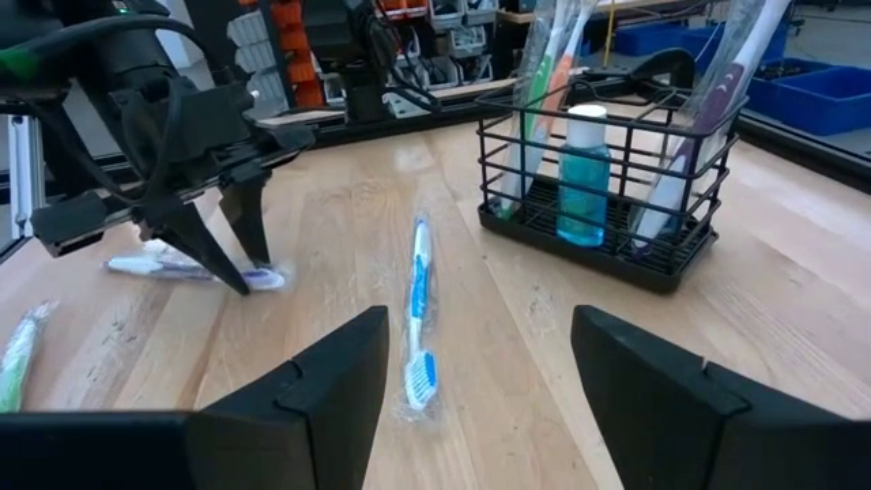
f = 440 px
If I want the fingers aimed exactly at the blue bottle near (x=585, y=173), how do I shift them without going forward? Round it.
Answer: Aiming the tool tip at the blue bottle near (x=585, y=173) without moving forward requires 8 centimetres right and 0 centimetres up.
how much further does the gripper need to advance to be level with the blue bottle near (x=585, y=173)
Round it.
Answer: The fingertips would come level with the blue bottle near (x=585, y=173) after a forward move of 18 centimetres.
